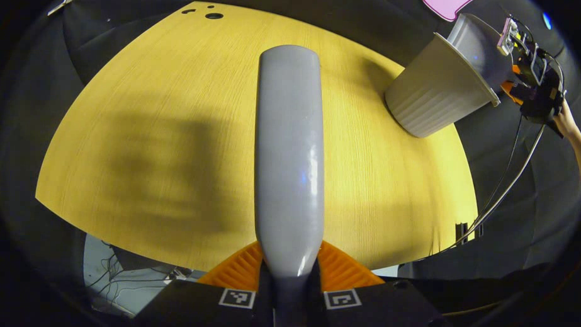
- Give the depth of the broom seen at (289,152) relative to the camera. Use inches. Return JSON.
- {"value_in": 4.1}
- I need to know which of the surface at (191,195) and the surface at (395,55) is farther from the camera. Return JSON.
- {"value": "surface at (395,55)"}
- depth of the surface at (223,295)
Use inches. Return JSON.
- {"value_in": 2.6}
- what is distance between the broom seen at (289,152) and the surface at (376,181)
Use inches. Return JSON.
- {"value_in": 11.4}
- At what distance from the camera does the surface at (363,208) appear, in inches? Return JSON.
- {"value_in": 12.3}
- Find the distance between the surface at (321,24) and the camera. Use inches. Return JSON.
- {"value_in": 20.0}
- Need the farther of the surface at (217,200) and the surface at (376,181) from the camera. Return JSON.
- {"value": "surface at (376,181)"}
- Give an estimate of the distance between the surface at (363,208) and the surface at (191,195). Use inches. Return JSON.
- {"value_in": 10.3}
